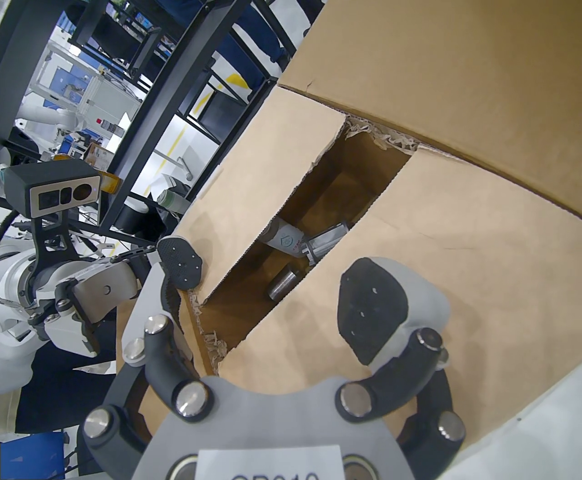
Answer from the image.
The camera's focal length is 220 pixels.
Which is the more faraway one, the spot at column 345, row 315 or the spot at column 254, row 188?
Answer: spot at column 254, row 188
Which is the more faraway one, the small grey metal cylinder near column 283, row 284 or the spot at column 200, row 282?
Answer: small grey metal cylinder near column 283, row 284
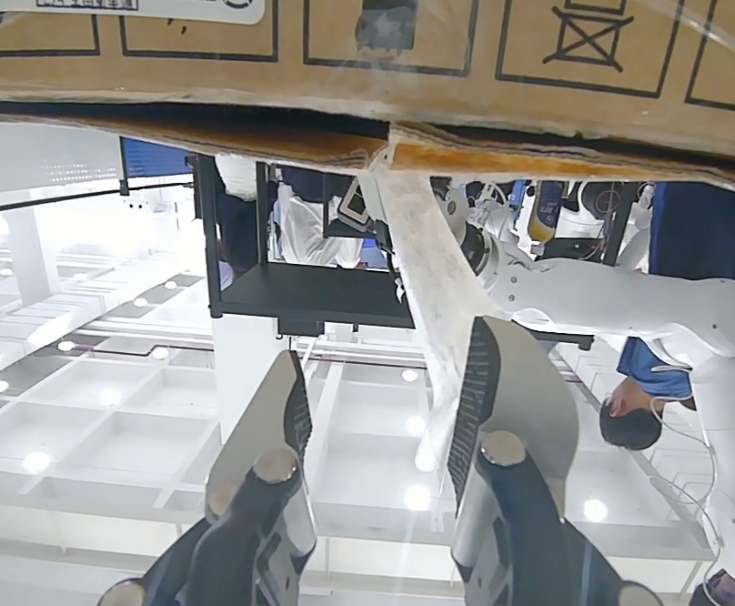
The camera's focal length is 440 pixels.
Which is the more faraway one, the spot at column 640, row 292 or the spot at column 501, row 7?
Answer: spot at column 640, row 292
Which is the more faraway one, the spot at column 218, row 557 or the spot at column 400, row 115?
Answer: spot at column 400, row 115
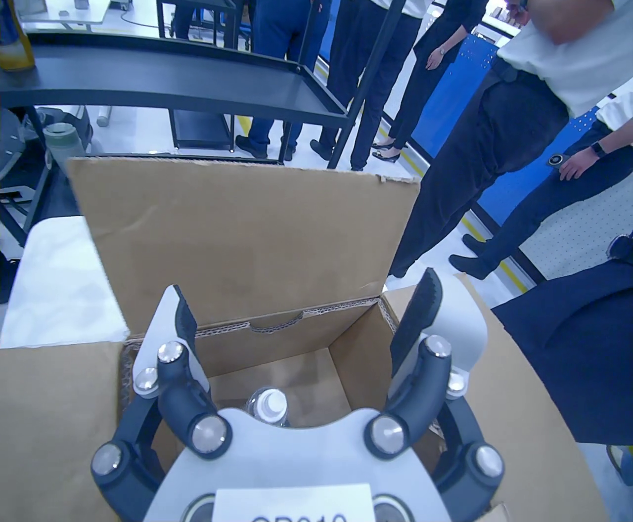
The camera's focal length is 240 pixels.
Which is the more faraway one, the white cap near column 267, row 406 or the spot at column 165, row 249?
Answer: white cap near column 267, row 406
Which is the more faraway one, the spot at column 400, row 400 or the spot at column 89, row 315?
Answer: spot at column 89, row 315
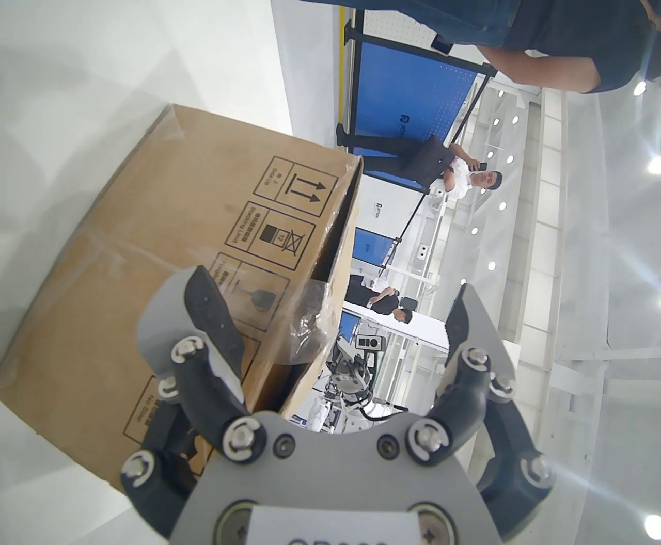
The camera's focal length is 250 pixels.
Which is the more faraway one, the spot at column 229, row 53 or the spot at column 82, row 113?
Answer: spot at column 229, row 53
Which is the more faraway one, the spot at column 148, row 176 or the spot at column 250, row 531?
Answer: spot at column 148, row 176
